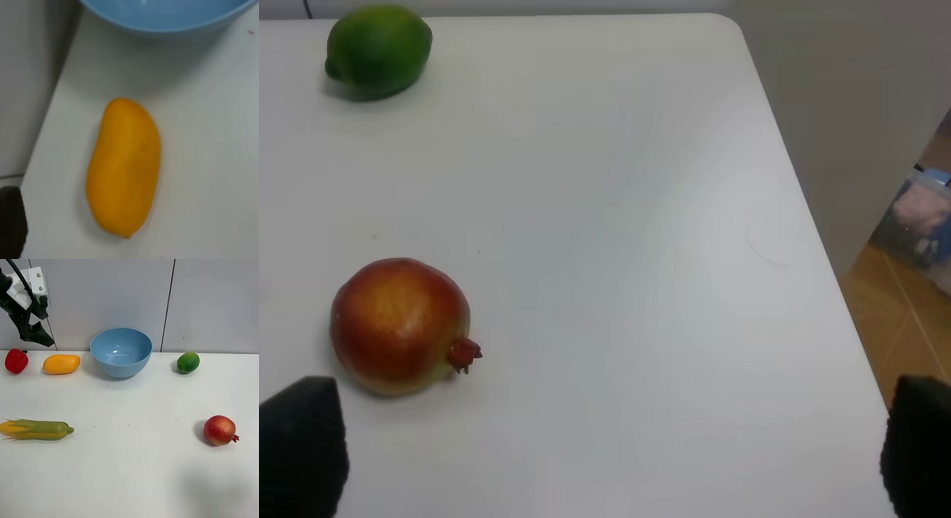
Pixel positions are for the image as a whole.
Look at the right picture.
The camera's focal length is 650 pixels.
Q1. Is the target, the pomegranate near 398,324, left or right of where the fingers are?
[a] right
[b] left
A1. [b]

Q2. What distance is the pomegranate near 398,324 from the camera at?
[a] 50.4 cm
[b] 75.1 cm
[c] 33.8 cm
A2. [c]

